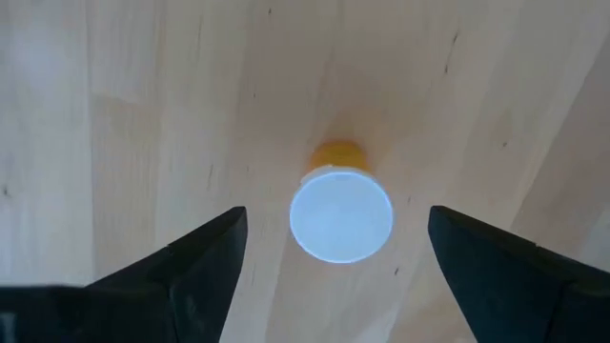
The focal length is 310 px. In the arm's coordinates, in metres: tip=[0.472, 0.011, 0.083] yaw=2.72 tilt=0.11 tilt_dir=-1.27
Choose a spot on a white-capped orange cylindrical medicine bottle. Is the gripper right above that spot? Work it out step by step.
White-capped orange cylindrical medicine bottle: pixel (340, 207)
Going straight down, the gripper lands at: (331, 199)
Gap right in the image ≈ 0.004 m
Gap up in the image ≈ -0.004 m
Image right, in the arm's axes = (cos(yaw), sin(yaw)) = (cos(2.72), sin(2.72)) = (-0.912, 0.409)
Image up, in the arm's axes = (-sin(yaw), cos(yaw)) = (-0.409, -0.912)
Move = gap right × image right + gap up × image up = 0.004 × (-0.912, 0.409) + (-0.004) × (-0.409, -0.912) = (-0.002, 0.005) m
New position = tip + move = (0.472, 0.011) + (-0.002, 0.005) = (0.470, 0.016) m
Distance to move = √((-0.002)² + 0.005²) = 0.005 m
Lined up (within 0.02 m)? 0.005 < 0.02, so yes
